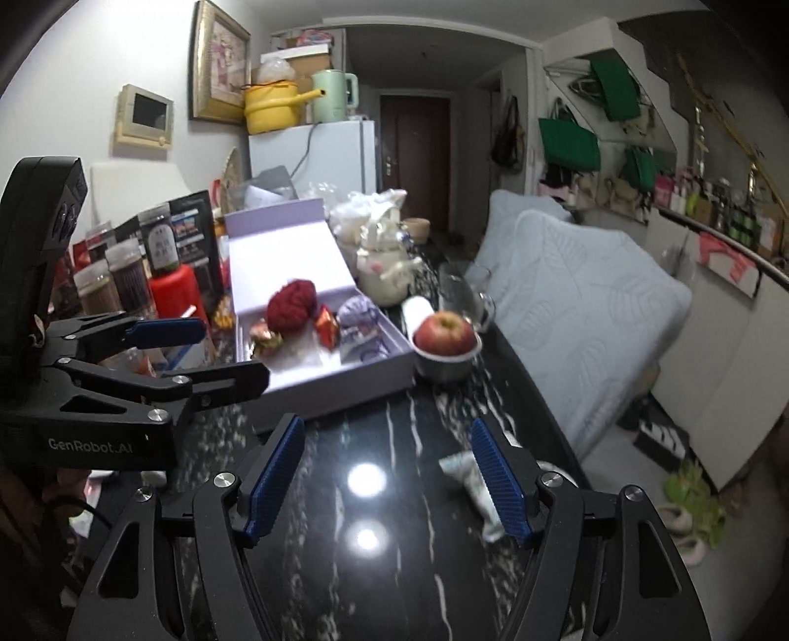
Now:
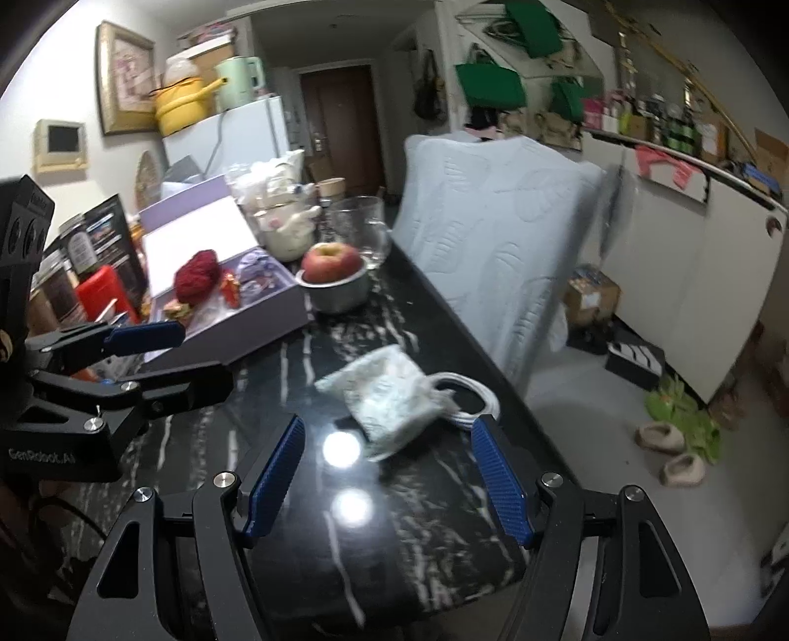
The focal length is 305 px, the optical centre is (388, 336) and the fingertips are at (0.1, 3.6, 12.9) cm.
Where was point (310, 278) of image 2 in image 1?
[425, 346]
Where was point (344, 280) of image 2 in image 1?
[460, 357]
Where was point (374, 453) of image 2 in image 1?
[488, 532]
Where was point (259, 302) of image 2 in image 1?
[372, 361]
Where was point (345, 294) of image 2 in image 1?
[456, 367]
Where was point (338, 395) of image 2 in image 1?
[458, 477]
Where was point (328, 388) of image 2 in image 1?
[452, 470]
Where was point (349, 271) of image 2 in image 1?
[465, 348]
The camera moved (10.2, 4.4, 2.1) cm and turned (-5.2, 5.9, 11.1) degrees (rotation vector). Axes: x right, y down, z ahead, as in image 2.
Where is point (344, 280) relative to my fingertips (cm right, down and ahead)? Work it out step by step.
Match in image 1: (460, 357)
Lens distortion: small
Corrected for the turn = (460, 357) rotated by (5.2, -5.9, -11.1) degrees = (428, 318)
Shift in x = 428 - 344 = 84 px
Pixels from centre = 428 - 388 = 40 px
Depth = (focal length * move right - pixels from centre * move ahead) / shift = (305 * 10.2 - 40 * 2.1) / 84 = (3111 - 84) / 84 = 3027 / 84 = 36.0 cm
Right of the camera ~ -5.3 cm
Down from the camera ~ -6.8 cm
From the fingertips = (right, down, depth) - fingertips = (-5.3, -6.8, 36.0) - (0.1, 3.6, 12.9) = (-5.4, -10.4, 23.1) cm
Between the fingers? no
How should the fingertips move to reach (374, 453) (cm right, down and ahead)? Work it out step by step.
Match in image 1: (488, 532)
Lens distortion: too large to triangulate
Depth by eye ~ 21.1 cm
Right of the camera ~ -1.0 cm
Down from the camera ~ 8.5 cm
From the fingertips = (right, down, depth) - fingertips = (-1.0, 8.5, 21.1) - (0.1, 3.6, 12.9) = (-1.1, 4.9, 8.2) cm
Between the fingers? no
